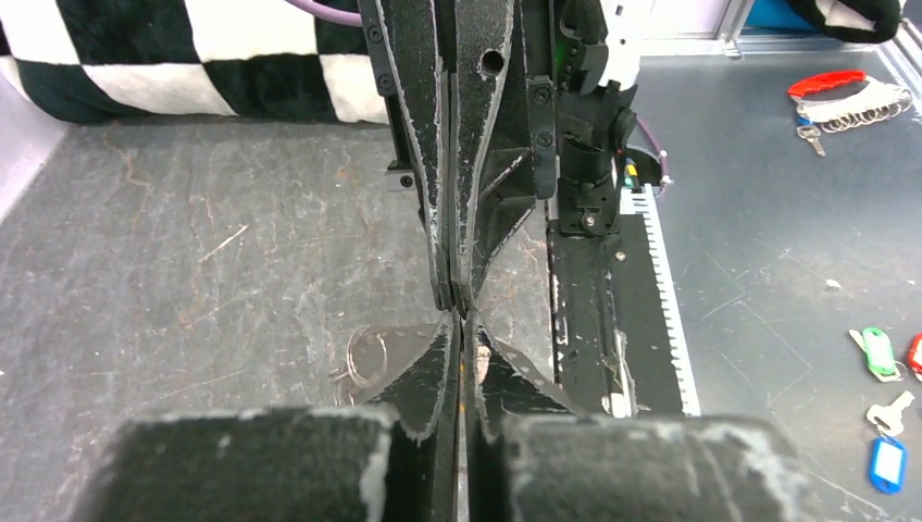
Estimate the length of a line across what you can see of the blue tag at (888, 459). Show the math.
Actual span ≈ 4.8 cm
Edges: (884, 493), (891, 438)
Span in the image = √((891 - 884)² + (493 - 438)²) = 55 px
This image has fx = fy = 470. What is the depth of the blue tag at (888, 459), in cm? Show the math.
Depth = focal length × actual span / span in the image = 470 × 4.8 / 55 = 41.0 cm
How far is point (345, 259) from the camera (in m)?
0.545
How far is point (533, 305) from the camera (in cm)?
50.1
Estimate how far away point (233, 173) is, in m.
0.633
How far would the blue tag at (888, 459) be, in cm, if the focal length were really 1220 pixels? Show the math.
Depth = focal length × actual span / span in the image = 1220 × 4.8 / 55 = 106.5 cm
